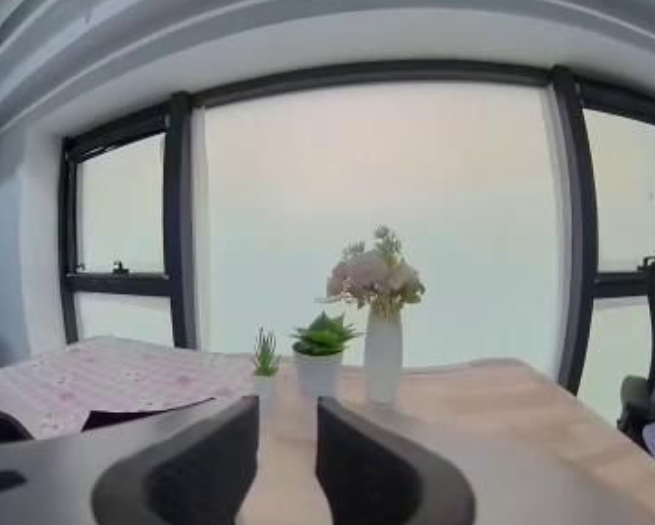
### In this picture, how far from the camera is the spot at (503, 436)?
37.1 centimeters

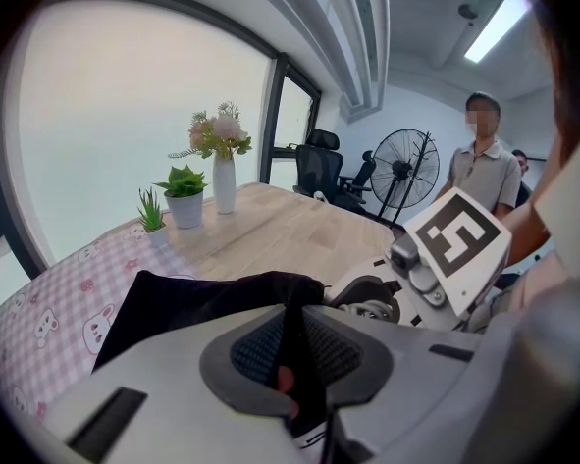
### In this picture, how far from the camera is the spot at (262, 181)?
138.1 centimeters

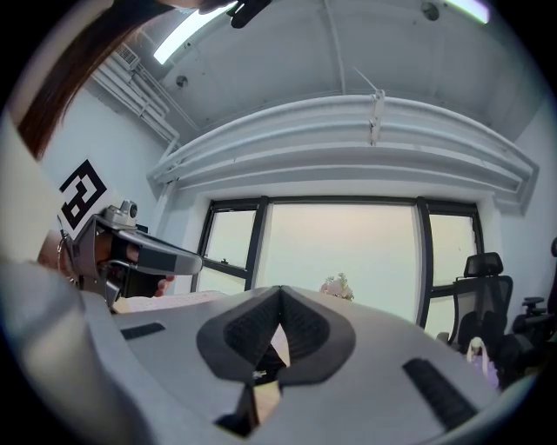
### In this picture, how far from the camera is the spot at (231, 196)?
170.5 centimeters

